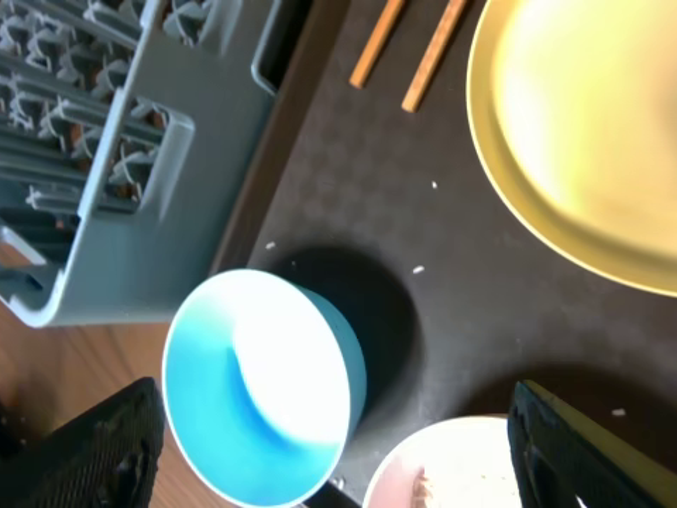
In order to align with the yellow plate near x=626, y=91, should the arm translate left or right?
right
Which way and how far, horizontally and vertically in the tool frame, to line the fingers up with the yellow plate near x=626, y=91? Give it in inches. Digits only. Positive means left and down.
(-5.0, -2.1)
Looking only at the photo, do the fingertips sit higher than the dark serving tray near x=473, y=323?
no
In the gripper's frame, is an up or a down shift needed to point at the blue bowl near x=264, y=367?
down
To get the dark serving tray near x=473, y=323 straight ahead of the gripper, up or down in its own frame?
down
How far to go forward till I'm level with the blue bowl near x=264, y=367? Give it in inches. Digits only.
6.0
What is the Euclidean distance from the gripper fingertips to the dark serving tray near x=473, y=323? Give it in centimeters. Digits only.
14.7
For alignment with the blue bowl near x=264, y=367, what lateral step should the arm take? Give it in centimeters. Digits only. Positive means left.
4.1
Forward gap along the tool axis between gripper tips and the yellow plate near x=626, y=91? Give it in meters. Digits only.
0.135
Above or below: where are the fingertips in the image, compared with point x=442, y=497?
above
